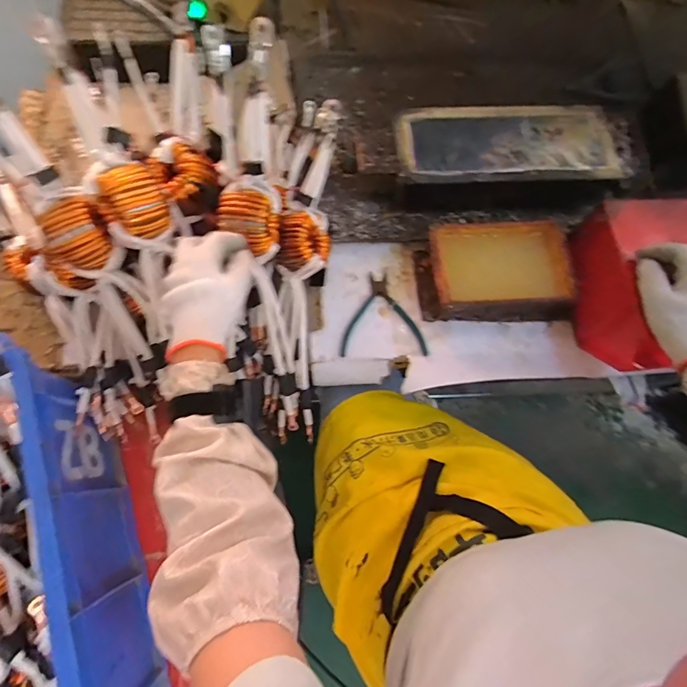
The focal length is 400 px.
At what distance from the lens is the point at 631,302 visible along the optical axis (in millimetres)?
509

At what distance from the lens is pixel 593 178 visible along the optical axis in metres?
0.638

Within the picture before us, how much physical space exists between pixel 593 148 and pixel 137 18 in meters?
0.825

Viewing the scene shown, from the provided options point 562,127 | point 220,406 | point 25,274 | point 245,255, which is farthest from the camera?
point 562,127

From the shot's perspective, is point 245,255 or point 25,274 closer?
point 245,255

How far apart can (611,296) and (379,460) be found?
38.3 cm

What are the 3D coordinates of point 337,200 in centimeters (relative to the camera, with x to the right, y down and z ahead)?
(-1.1, -24.9, 69.8)

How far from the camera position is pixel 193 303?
382 mm

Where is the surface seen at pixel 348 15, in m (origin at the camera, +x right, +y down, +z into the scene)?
(0.010, -0.656, 0.804)

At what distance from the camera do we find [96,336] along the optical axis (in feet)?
1.850

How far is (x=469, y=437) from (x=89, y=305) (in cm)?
58.4

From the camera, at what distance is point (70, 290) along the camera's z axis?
0.545 meters

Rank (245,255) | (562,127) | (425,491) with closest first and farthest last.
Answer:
1. (245,255)
2. (425,491)
3. (562,127)

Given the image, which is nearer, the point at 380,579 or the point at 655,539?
the point at 655,539

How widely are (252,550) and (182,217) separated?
1.314 ft

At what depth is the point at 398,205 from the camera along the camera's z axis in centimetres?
67.4

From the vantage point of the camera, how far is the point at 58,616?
379mm

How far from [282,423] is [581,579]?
0.407 meters

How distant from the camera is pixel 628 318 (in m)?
0.519

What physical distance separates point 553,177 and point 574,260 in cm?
14.3

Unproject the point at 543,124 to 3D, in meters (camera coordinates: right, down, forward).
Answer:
(0.320, -0.350, 0.643)

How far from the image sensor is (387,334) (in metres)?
0.611

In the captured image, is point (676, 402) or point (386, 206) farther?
point (386, 206)
